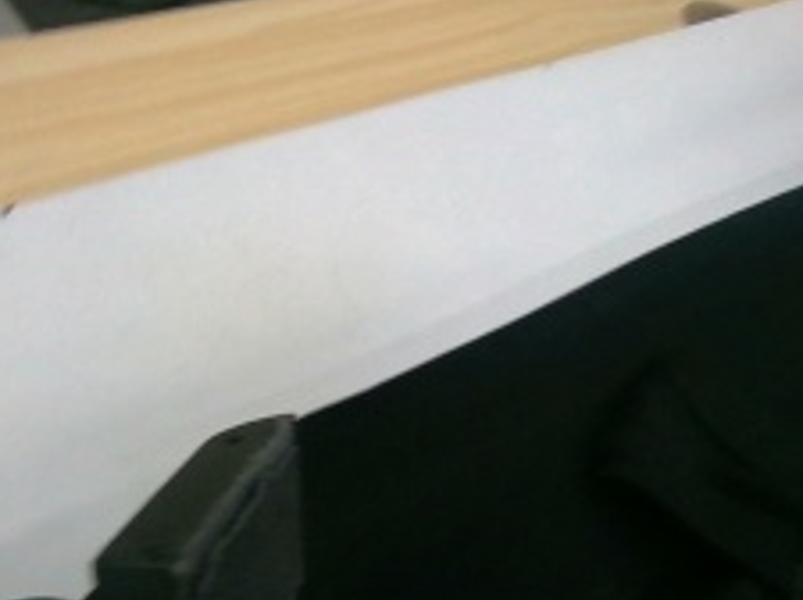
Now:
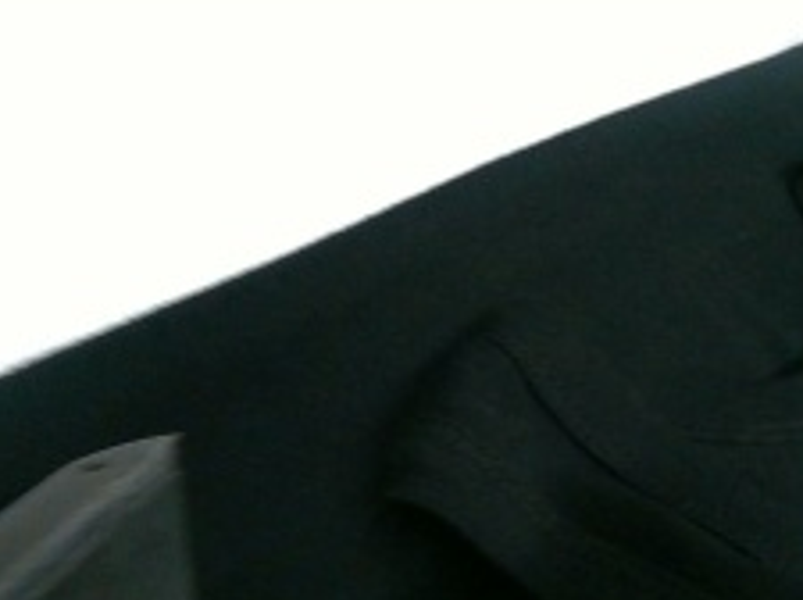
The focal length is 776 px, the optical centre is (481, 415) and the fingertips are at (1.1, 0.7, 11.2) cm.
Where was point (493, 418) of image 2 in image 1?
[667, 427]
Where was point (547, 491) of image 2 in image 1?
[707, 474]
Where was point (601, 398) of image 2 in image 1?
[737, 419]
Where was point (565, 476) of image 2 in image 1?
[718, 466]
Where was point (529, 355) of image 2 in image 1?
[687, 388]
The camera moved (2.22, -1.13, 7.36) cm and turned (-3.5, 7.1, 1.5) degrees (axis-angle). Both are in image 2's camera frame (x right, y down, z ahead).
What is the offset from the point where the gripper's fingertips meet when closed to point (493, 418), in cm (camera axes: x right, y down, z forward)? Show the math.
Match in image 1: (667, 427)
Lens distortion: small
With the camera's turn undone = (667, 427) rotated by (3.5, -7.1, -1.5) degrees = (568, 376)
Shift in x = 568 - 493 = 75 px
Pixels from centre = 568 - 481 = 87 px
Depth = (focal length * move right - pixels from centre * move ahead) / shift = (776 * 2.22 - 87 * 7.36) / 75 = (1722.72 - 640.32) / 75 = 1082.4 / 75 = 14.4 cm
Right of the camera = (x - centre x) * depth / focal length = (493 - 481) * 14.4 / 776 = 0.2 cm
Down from the camera = (y - centre y) * depth / focal length = (418 - 415) * 14.4 / 776 = 0.1 cm
From the fingertips = (right, down, depth) - fingertips = (0.2, 0.1, 14.4) - (1.1, 0.7, 11.2) = (-0.9, -0.6, 3.2) cm
Would the fingertips close on that exact spot? no
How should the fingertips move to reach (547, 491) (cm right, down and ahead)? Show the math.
Match in image 1: (707, 474)
Lens distortion: small
With the camera's turn undone = (707, 474) rotated by (3.5, -7.1, -1.5) degrees = (606, 421)
Shift in y = 421 - 491 = -70 px
Pixels from centre = 421 - 415 = 6 px
Depth = (focal length * move down - pixels from centre * move ahead) / shift = (776 * (-1.13) - 6 * 7.36) / (-70) = (-876.88 - 44.16) / (-70) = -921.04 / (-70) = 13.2 cm
Right of the camera = (x - centre x) * depth / focal length = (547 - 481) * 13.2 / 776 = 1.1 cm
Down from the camera = (y - centre y) * depth / focal length = (491 - 415) * 13.2 / 776 = 1.3 cm
From the fingertips = (right, down, depth) - fingertips = (1.1, 1.3, 13.2) - (1.1, 0.7, 11.2) = (0.0, 0.6, 2.0) cm
Would the fingertips close on that exact spot? no
